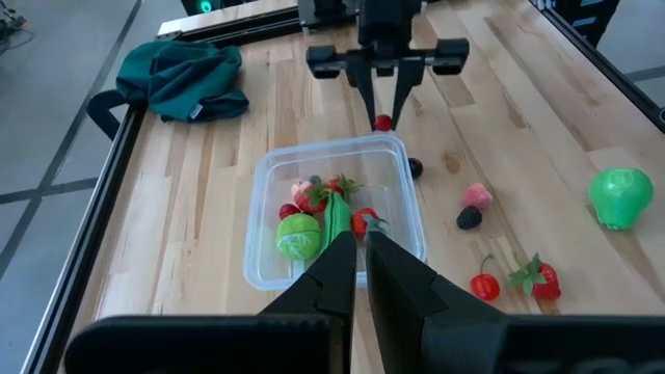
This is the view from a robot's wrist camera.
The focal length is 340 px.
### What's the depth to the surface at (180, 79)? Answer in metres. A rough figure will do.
It's 0.57 metres away.

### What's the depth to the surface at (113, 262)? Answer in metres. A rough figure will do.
It's 0.44 metres away.

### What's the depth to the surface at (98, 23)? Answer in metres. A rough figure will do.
It's 3.29 metres away.

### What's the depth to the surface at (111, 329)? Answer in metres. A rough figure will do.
It's 0.04 metres away.

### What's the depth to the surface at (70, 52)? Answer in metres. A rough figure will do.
It's 3.02 metres away.

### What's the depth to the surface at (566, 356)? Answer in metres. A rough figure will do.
It's 0.04 metres away.

